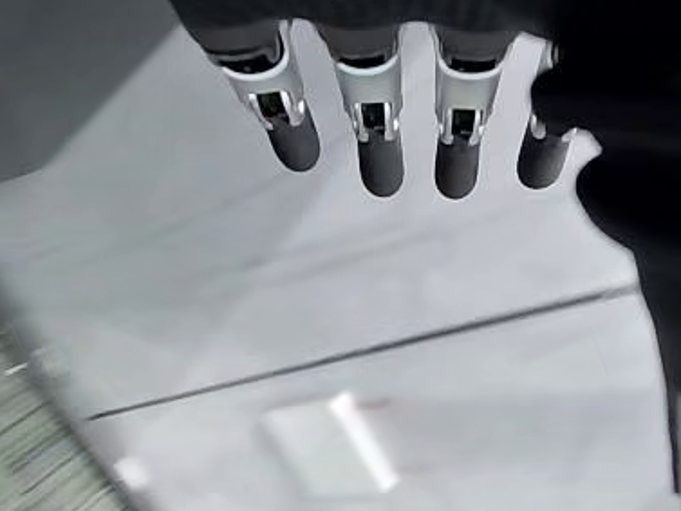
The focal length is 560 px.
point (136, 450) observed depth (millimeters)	707
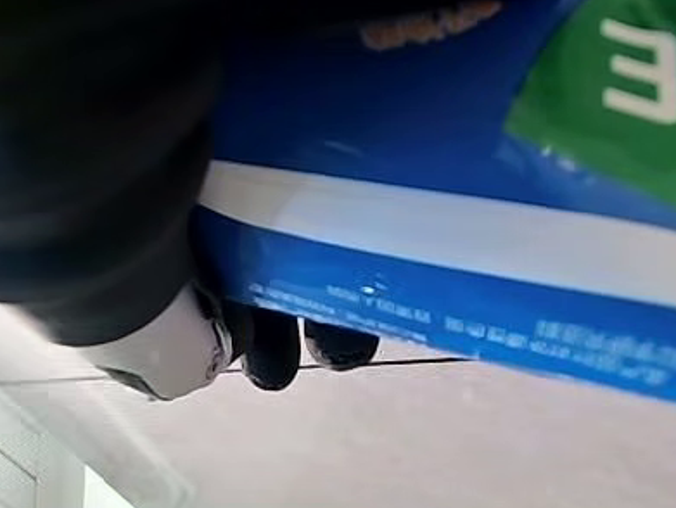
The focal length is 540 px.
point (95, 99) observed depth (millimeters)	60
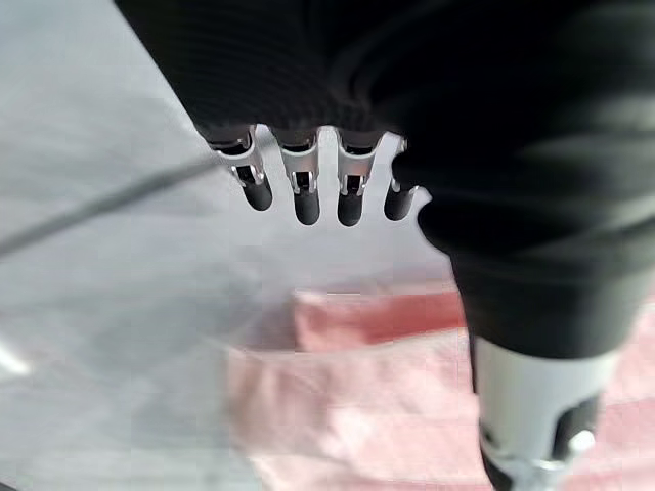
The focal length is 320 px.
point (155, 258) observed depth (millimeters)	279
